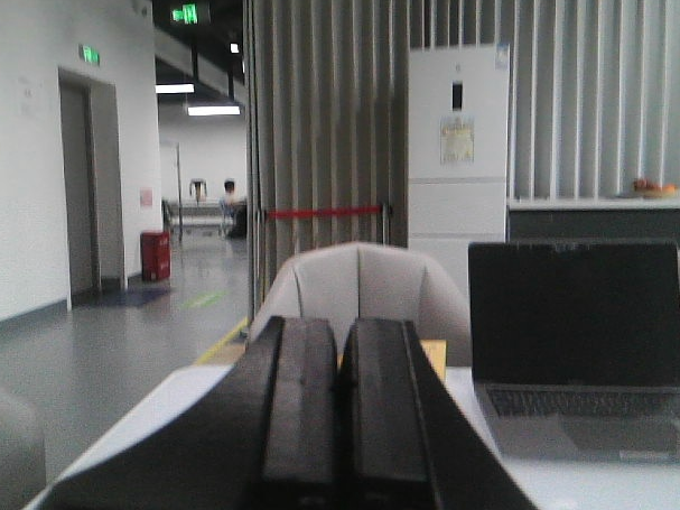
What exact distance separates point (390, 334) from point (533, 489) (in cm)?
52.6

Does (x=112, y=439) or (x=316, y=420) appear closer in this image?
(x=316, y=420)

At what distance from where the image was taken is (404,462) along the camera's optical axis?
0.08 meters

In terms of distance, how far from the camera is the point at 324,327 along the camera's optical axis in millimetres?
112

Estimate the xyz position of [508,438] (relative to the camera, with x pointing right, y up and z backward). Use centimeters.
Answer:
(19.3, -21.0, -64.2)

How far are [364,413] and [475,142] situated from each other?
3.27 meters

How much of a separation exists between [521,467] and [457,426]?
0.57 meters

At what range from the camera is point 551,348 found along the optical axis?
2.671ft

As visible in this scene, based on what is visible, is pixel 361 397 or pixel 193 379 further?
pixel 193 379

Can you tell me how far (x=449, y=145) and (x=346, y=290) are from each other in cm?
222.5

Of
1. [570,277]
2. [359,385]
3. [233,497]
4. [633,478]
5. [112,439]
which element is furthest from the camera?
[570,277]

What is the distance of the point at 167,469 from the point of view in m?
0.07

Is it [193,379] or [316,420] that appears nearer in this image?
[316,420]

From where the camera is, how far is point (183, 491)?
0.07 meters

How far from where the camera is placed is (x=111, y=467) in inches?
2.82

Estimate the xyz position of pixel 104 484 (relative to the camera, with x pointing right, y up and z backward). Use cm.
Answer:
(-2.9, -2.8, -6.9)

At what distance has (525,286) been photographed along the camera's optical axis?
0.82 m

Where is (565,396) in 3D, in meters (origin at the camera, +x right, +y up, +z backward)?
(0.309, -0.193, -0.767)

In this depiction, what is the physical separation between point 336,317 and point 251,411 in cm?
111.7

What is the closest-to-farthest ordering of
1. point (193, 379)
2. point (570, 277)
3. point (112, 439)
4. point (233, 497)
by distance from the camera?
point (233, 497) → point (112, 439) → point (570, 277) → point (193, 379)

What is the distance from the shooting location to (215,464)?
0.07 m

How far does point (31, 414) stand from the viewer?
0.76 m
